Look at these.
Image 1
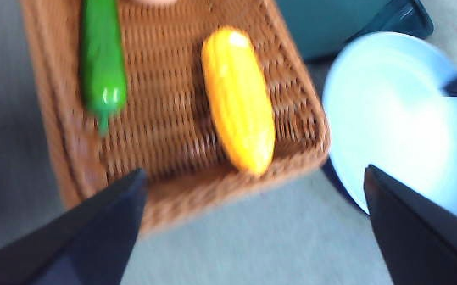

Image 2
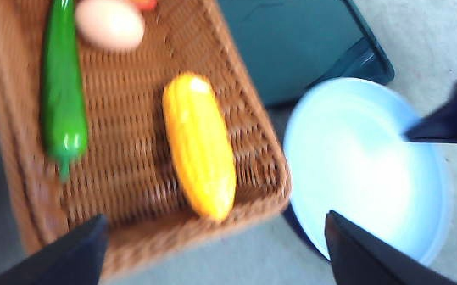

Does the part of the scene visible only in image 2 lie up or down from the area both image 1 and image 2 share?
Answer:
up
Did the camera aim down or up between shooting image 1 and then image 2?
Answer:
up
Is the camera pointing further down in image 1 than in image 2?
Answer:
yes
